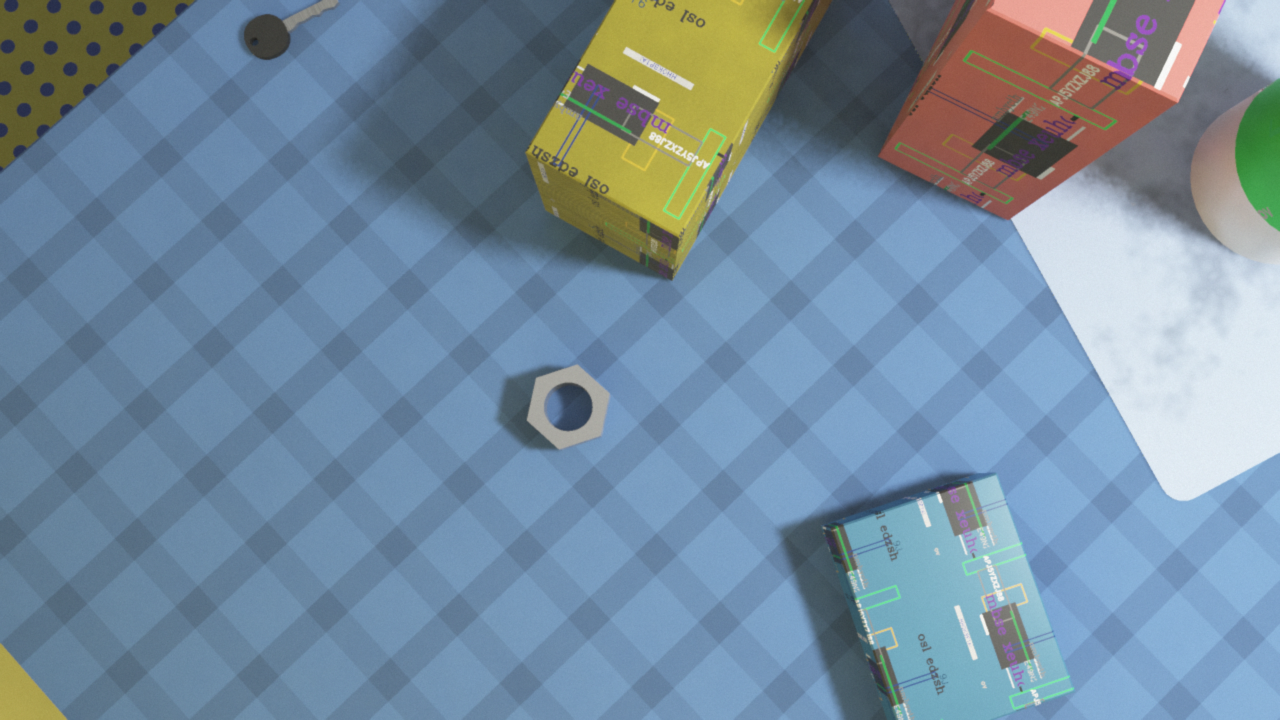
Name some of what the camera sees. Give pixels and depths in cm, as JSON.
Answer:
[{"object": "key", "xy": [279, 30], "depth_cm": 53.4}, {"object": "box", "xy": [948, 605], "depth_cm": 48.5}]

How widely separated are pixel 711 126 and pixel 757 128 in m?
0.091

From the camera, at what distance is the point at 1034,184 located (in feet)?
1.559

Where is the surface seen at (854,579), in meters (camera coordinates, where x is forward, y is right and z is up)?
(0.486, 0.088, -0.090)

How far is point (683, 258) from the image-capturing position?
0.515 m

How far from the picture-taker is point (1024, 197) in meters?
0.493

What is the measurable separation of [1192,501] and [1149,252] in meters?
0.111

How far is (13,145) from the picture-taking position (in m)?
1.197

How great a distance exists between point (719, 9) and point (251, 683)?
34.0 centimetres

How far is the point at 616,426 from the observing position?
52.0cm

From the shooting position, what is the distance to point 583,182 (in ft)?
1.419

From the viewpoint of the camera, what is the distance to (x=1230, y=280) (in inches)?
20.71

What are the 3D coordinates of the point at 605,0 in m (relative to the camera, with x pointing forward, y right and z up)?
(0.539, -0.016, 0.164)

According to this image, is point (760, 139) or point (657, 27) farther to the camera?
point (760, 139)

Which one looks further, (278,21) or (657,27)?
(278,21)

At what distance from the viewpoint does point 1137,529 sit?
516 millimetres

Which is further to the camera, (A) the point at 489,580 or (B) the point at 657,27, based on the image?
(A) the point at 489,580

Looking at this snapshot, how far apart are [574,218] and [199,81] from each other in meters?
0.185
